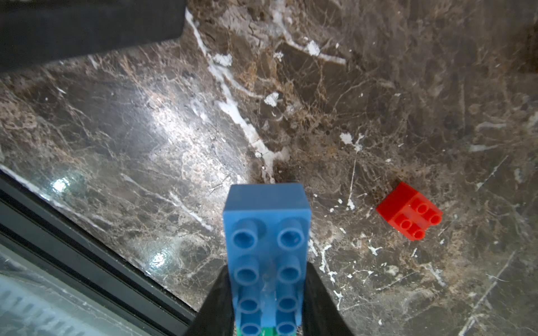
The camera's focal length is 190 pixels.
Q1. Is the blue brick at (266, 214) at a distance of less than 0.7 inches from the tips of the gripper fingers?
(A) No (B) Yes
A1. (A)

